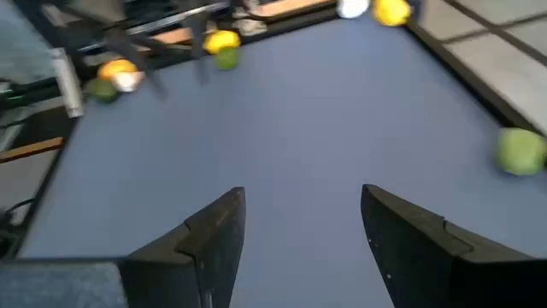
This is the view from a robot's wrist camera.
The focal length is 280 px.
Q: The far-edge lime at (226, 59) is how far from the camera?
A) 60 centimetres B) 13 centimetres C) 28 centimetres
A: A
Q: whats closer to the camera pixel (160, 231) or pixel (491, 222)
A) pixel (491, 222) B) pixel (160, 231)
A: A
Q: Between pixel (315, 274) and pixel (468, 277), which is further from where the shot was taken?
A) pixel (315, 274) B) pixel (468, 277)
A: A
